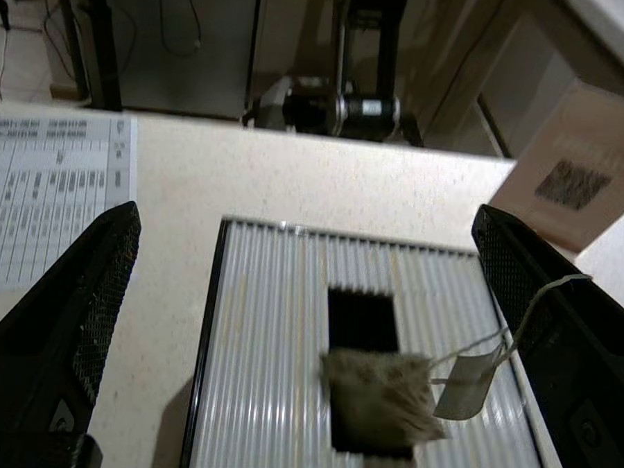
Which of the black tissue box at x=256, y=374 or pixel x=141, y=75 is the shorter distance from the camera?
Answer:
The black tissue box at x=256, y=374
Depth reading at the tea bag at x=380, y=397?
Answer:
Roughly 16.7 centimeters
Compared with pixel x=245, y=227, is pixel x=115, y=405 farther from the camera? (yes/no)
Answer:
Yes
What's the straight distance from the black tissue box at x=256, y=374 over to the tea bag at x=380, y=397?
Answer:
Roughly 4.7 centimeters
